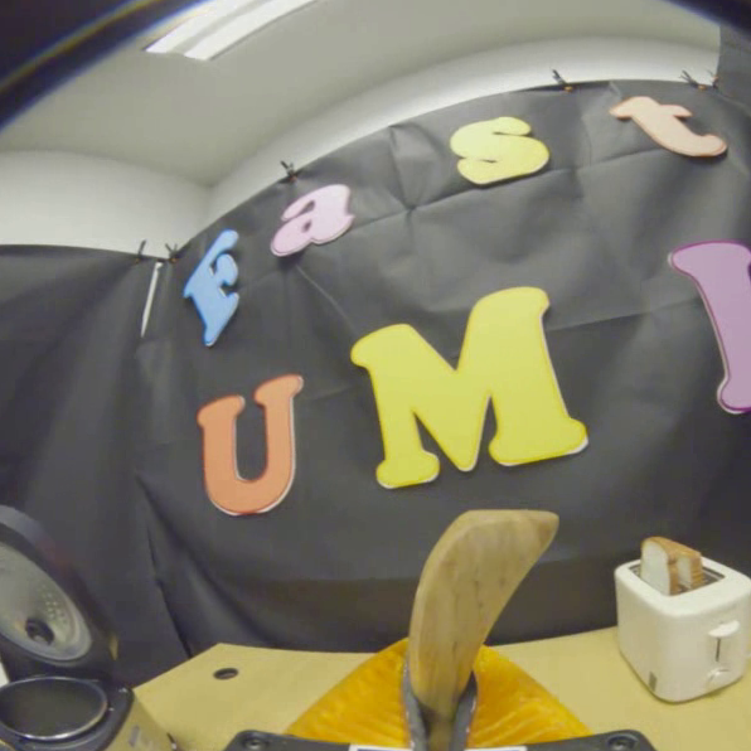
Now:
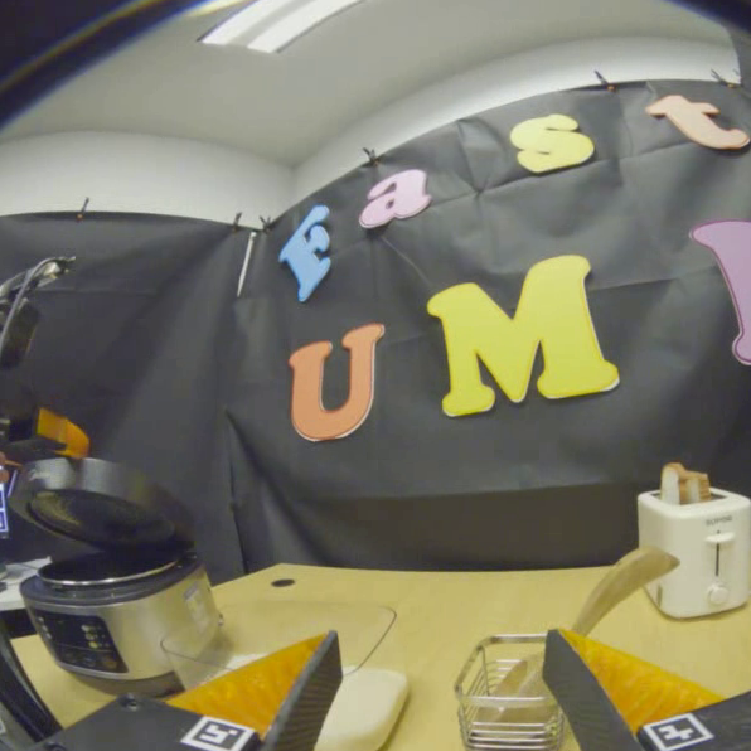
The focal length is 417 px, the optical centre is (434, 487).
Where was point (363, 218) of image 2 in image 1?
[275, 244]
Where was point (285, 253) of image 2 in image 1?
[190, 288]
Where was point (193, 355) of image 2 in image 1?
[97, 412]
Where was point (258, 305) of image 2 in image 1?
[163, 350]
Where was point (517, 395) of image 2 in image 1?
[466, 462]
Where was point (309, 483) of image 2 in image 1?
[235, 561]
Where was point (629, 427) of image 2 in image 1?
[600, 492]
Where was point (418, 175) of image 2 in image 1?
[341, 191]
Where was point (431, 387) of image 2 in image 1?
[362, 453]
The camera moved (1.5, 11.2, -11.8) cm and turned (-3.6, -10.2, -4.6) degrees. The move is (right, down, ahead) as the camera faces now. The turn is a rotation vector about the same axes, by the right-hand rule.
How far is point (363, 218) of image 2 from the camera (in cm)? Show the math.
Match in image 1: (275, 244)
Lens distortion: too large to triangulate
Depth ≈ 92.9 cm
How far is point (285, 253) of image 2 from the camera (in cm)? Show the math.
Match in image 1: (190, 288)
Lens distortion: too large to triangulate
Depth ≈ 111.2 cm
